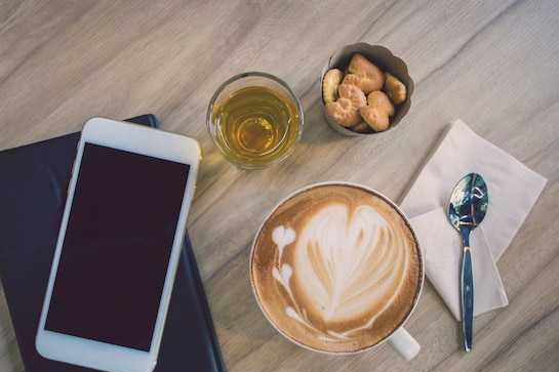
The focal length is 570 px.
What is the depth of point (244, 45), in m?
0.387
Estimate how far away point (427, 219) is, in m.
0.383
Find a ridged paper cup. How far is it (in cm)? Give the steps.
Position in the image: (384, 66)
Opposite edges: (346, 46), (401, 119)
Apparent span = √((401 − 346)² + (119 − 46)²) = 91 px
True span ≈ 5.8 cm
Depth = focal length × true span / apparent span = 570 × 5.8 / 91 = 36.3 cm
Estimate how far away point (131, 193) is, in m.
0.364
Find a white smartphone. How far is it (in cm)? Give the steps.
Position in the image: (118, 247)
Opposite edges: (91, 366), (145, 126)
Apparent span = √((145 − 91)² + (366 − 126)²) = 246 px
True span ≈ 15.7 cm
Depth = focal length × true span / apparent span = 570 × 15.7 / 246 = 36.4 cm
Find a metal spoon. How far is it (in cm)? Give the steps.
Position in the image: (465, 222)
Opposite edges: (467, 349), (471, 173)
Apparent span = √((471 − 467)² + (349 − 173)²) = 176 px
True span ≈ 11.9 cm
Depth = focal length × true span / apparent span = 570 × 11.9 / 176 = 38.5 cm
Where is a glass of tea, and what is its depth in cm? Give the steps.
Position in the image: (254, 120)
Opposite edges: (239, 74), (271, 164)
Apparent span = √((271 − 239)² + (164 − 74)²) = 96 px
True span ≈ 6.4 cm
Depth = focal length × true span / apparent span = 570 × 6.4 / 96 = 38.0 cm
